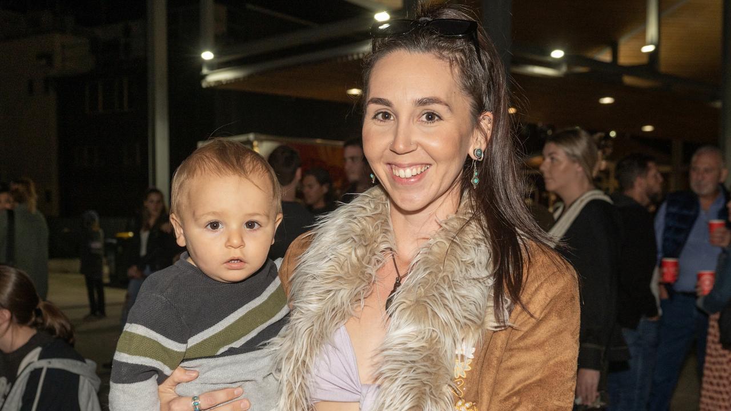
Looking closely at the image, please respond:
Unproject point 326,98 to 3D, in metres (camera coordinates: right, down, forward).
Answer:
(-0.68, -1.87, 10.80)

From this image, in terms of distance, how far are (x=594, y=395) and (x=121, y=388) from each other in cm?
255

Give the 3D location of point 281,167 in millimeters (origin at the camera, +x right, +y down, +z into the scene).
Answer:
(-664, -299, 4875)

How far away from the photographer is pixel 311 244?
1.88 metres

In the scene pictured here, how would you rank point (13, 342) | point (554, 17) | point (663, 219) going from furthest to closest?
point (554, 17) > point (663, 219) > point (13, 342)

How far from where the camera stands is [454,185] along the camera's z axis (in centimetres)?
180

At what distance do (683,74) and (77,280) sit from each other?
14.9m

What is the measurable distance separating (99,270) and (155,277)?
876 cm

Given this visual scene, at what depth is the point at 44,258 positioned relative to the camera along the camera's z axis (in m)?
6.68

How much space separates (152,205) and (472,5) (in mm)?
5516

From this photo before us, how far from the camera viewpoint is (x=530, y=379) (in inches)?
56.0

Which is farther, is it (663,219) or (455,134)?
(663,219)

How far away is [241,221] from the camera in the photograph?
1.77 m

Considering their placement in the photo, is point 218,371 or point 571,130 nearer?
point 218,371

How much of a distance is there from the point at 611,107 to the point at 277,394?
10940 mm

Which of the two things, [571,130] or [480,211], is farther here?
[571,130]

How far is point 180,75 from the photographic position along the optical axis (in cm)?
2145

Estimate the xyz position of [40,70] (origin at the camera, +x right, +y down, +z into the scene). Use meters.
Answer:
(-14.62, -6.08, 27.84)

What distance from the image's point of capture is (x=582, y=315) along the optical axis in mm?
3221

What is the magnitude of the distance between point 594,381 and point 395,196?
7.10 feet

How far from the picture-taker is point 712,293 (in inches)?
140

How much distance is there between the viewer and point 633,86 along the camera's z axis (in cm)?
914

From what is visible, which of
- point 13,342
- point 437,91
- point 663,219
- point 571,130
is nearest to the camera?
point 437,91
